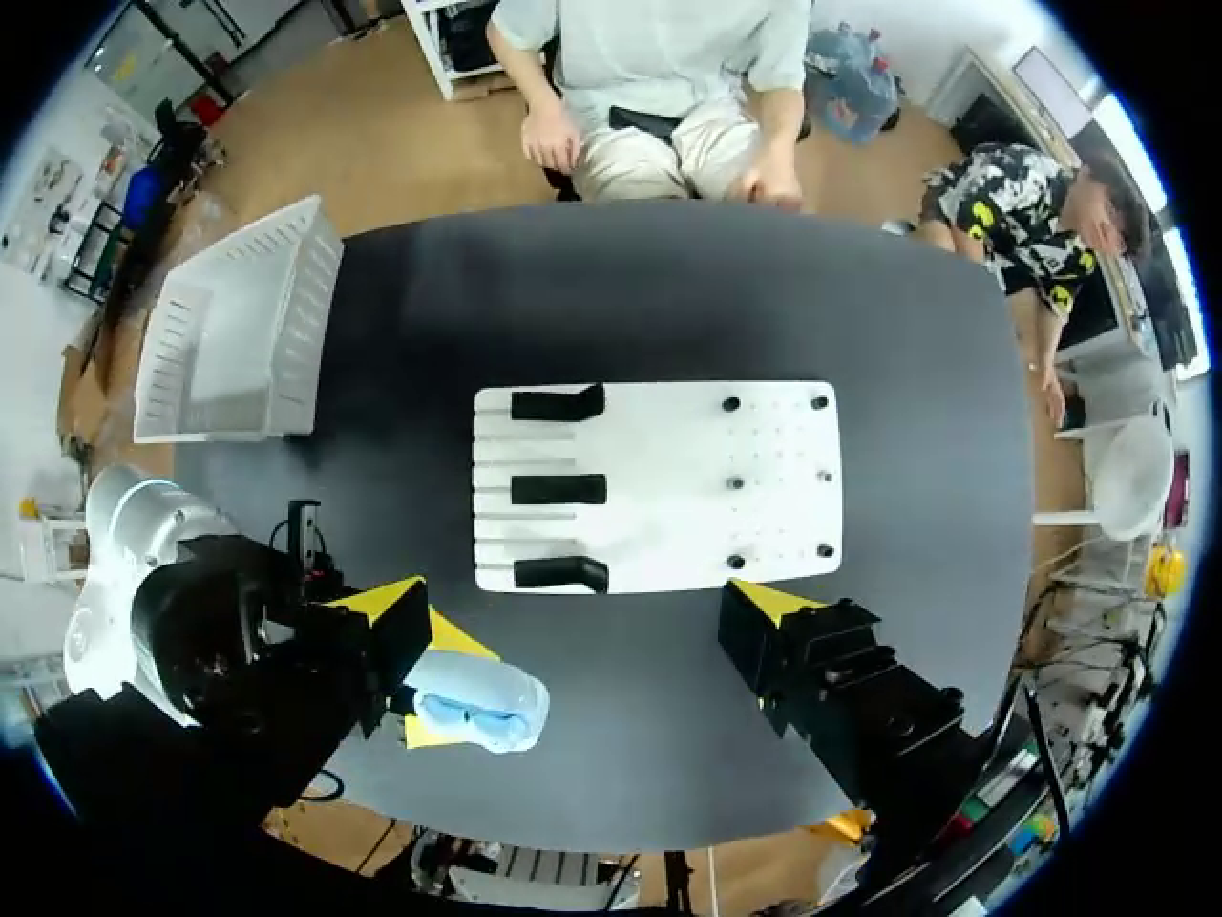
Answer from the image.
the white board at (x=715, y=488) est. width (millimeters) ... 159
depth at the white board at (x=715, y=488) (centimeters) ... 29
